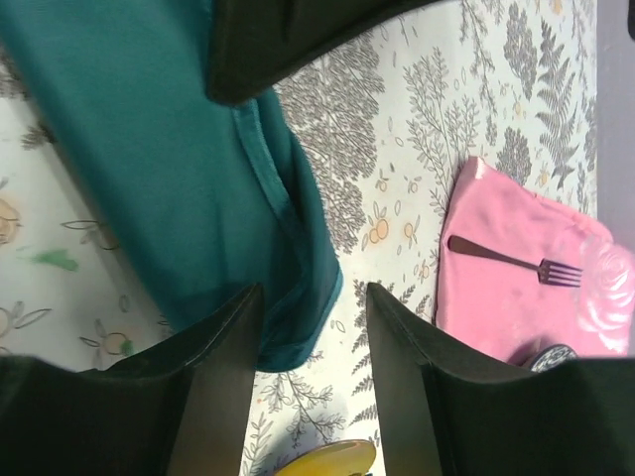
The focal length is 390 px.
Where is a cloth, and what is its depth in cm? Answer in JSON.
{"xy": [201, 185], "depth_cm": 14.5}
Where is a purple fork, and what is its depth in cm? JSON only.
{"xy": [554, 273], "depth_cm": 37.9}
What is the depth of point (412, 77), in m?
0.231
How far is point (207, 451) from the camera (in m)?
0.075
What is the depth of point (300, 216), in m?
0.166
